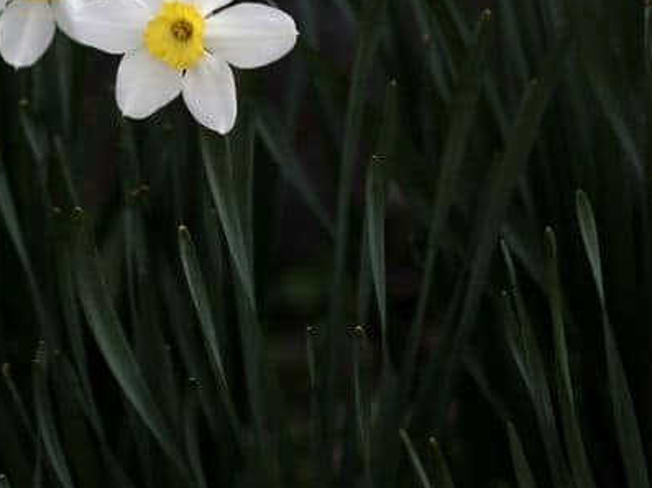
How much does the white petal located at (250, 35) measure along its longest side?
27 mm.

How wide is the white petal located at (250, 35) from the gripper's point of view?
19 mm.

